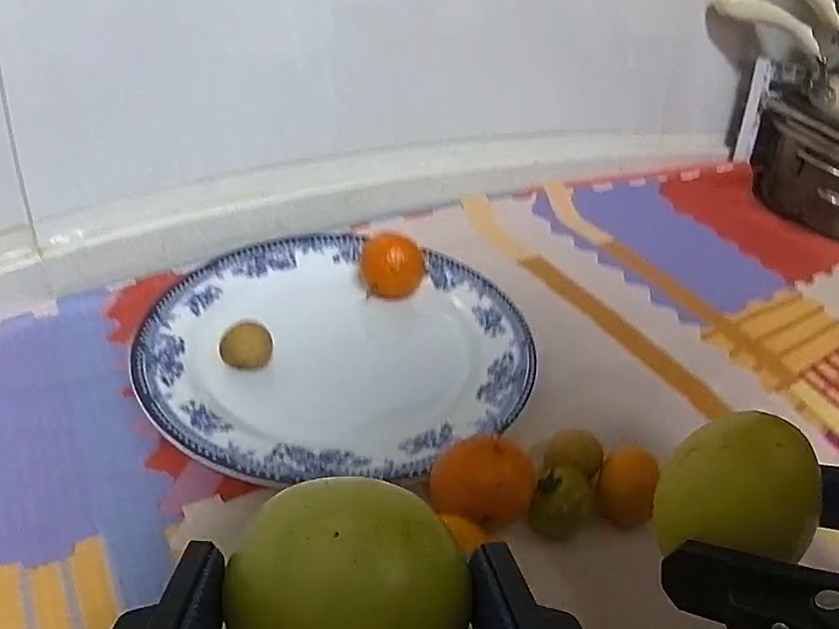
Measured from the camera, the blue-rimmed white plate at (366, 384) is 32 cm away.
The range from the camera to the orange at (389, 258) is 36 cm.
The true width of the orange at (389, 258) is 4 cm.
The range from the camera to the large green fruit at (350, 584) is 10 cm.
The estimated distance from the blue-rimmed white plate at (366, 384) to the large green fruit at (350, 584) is 22 cm.
